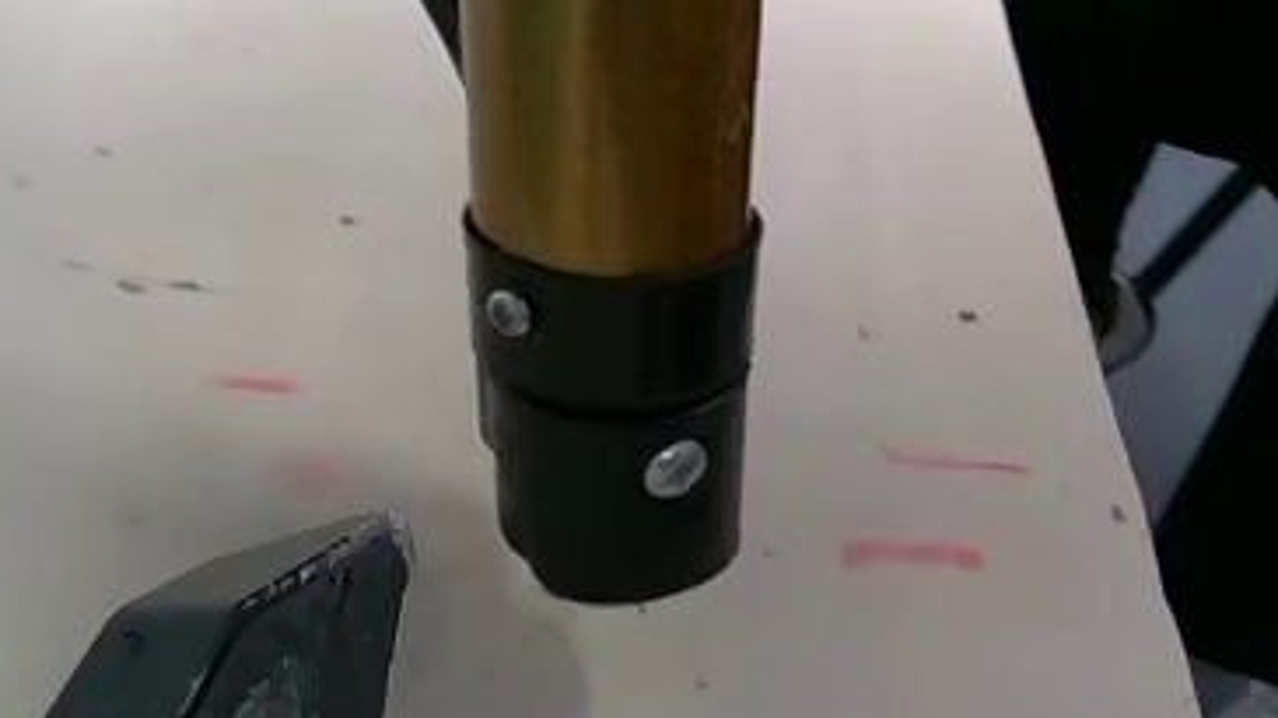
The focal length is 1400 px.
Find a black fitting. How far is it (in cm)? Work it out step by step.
Location: (610, 373)
Edge pixels: (481, 411), (744, 411)
Size in the image = 744 - 481 = 263 px
Actual size ≈ 2.6 cm
Distance from the camera = focal length × actual size / size in the image = 1400 × 2.6 / 263 = 13.8 cm
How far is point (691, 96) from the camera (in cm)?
11.7
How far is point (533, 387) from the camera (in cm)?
13.0
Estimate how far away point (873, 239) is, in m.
0.23
